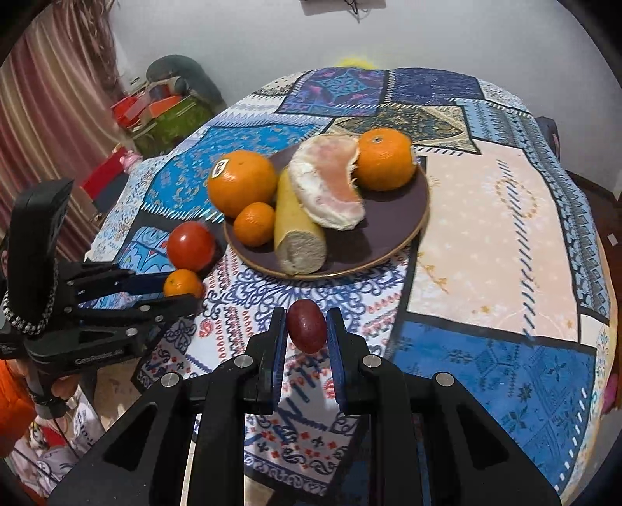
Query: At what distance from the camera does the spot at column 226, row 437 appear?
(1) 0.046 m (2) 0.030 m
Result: (1)
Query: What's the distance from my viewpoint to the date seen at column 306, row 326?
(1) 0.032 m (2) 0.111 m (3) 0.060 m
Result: (2)
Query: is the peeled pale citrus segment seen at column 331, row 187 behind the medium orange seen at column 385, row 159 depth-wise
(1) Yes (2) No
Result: (2)
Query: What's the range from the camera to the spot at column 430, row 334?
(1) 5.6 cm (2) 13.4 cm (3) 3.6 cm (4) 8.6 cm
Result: (2)
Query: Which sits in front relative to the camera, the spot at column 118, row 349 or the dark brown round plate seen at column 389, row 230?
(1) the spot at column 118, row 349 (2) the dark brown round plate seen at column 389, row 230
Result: (1)
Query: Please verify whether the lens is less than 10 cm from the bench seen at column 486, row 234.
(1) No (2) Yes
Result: (1)
